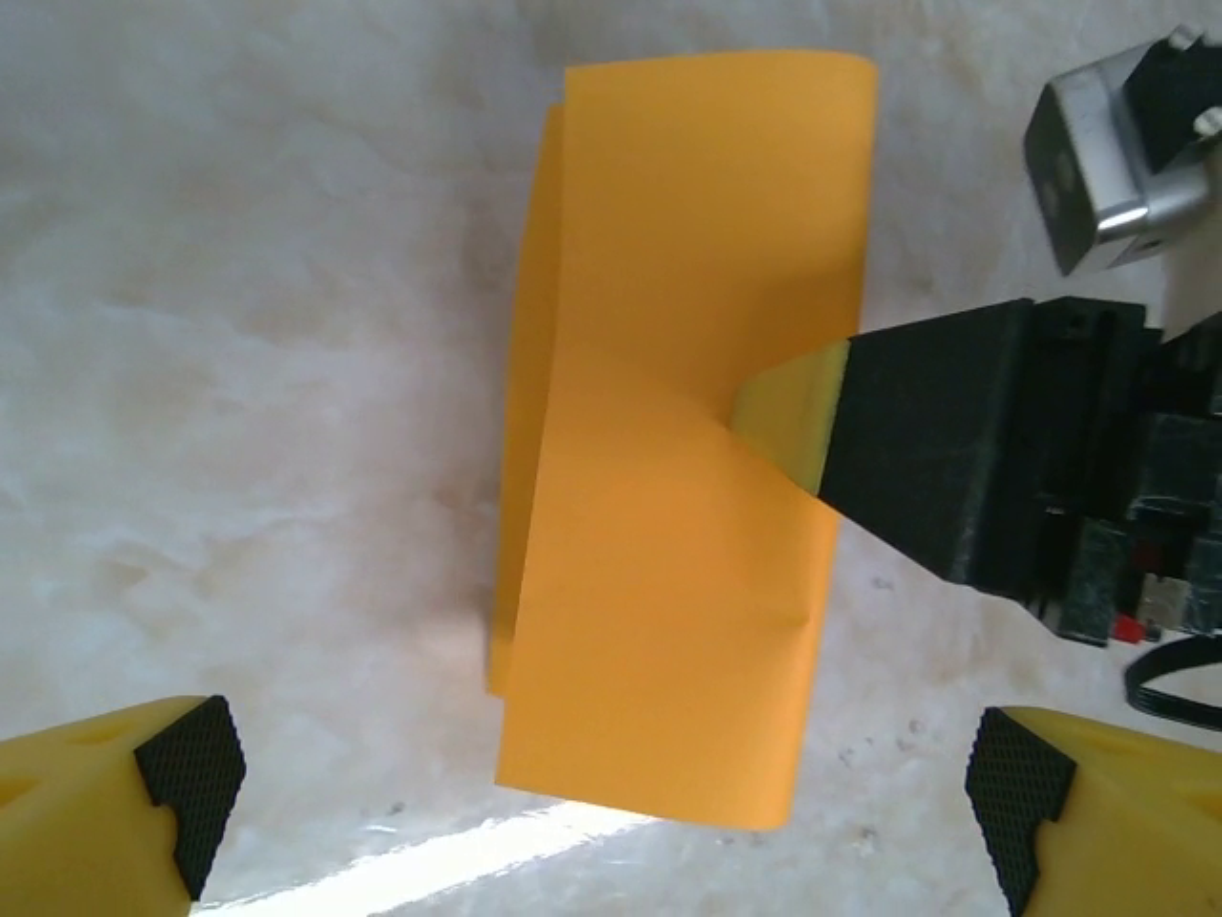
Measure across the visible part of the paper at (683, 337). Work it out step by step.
True size: about 20.0 cm
Endpoints: (633, 809), (714, 55)
Size in pixels = sqrt((714 - 633)^2 + (809 - 55)^2) = 758 px
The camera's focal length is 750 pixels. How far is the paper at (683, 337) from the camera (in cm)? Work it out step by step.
Depth = focal length * true size / size in pixels = 750 * 20.0 / 758 = 19.8 cm
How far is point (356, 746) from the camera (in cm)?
23.7
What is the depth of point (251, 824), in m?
0.222
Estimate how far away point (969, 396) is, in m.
0.153
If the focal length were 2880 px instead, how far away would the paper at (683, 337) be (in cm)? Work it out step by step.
Depth = focal length * true size / size in pixels = 2880 * 20.0 / 758 = 76.0 cm
